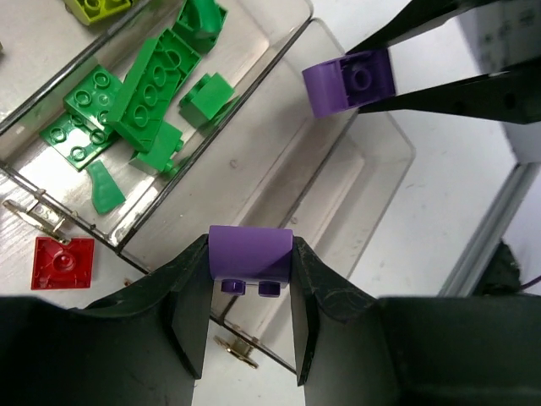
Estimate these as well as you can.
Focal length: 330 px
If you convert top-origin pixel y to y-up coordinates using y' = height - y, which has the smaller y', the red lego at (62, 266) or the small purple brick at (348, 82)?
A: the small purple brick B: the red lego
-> B: the red lego
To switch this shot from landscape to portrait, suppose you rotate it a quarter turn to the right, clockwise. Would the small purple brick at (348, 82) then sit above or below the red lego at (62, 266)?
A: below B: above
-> A: below
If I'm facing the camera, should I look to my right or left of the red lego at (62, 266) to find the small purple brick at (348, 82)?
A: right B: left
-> B: left
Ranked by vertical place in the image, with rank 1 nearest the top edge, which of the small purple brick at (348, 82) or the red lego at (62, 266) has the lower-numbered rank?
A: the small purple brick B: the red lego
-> A: the small purple brick
